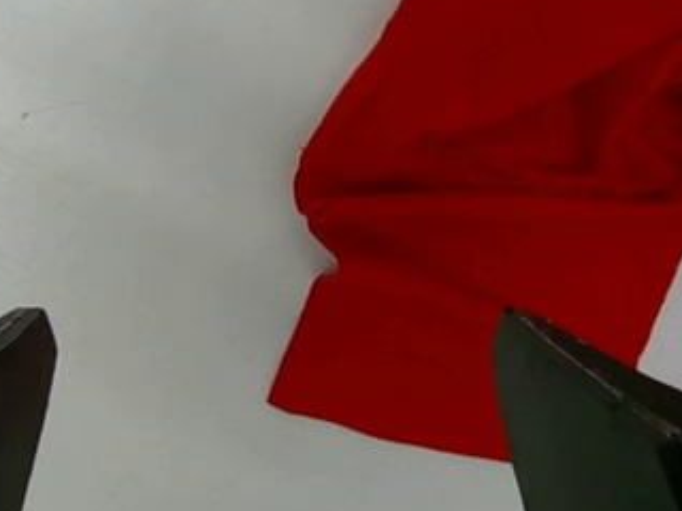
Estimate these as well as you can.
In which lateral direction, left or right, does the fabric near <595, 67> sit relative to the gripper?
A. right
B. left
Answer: A
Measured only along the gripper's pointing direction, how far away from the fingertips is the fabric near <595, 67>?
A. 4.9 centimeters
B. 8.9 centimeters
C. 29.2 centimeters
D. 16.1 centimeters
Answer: D
